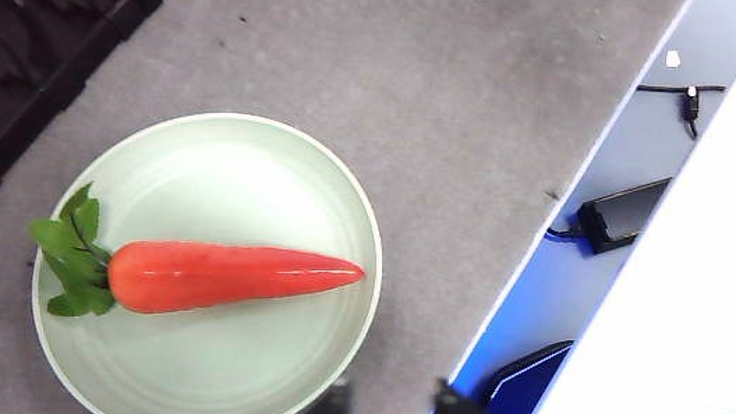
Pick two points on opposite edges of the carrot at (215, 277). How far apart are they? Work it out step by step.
Physical span: about 13.7 cm
Endpoints: (109, 277), (361, 277)
Apparent span = 361 - 109 = 252 px
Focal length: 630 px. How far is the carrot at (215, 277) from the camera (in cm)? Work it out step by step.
Depth = focal length * physical span / apparent span = 630 * 13.7 / 252 = 34.2 cm
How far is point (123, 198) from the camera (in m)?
0.395
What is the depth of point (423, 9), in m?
0.442
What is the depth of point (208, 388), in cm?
36.4
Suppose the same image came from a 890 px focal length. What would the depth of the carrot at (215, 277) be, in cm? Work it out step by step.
Depth = focal length * physical span / apparent span = 890 * 13.7 / 252 = 48.4 cm
